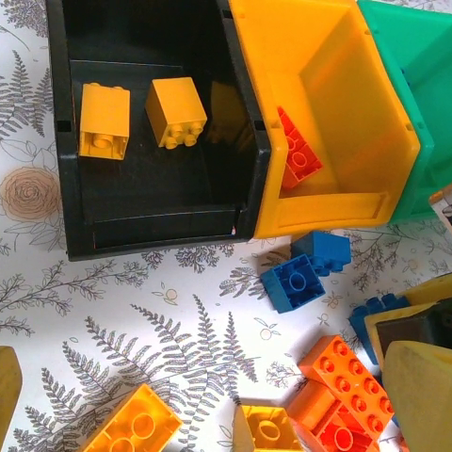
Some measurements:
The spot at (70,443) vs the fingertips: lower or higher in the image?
Lower.

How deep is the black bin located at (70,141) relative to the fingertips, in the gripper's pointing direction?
Roughly 112 mm.

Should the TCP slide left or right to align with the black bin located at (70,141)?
Left.

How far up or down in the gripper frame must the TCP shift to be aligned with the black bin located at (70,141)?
Up: 30 mm.

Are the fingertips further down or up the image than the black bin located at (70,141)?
Down.

